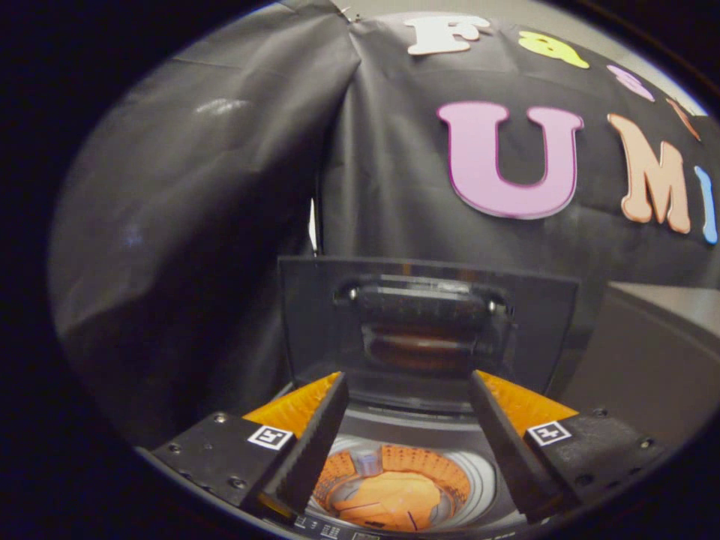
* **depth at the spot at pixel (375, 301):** 25.0 cm
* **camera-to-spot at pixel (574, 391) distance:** 18.3 cm
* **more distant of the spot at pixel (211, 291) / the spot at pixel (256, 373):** The spot at pixel (256, 373)
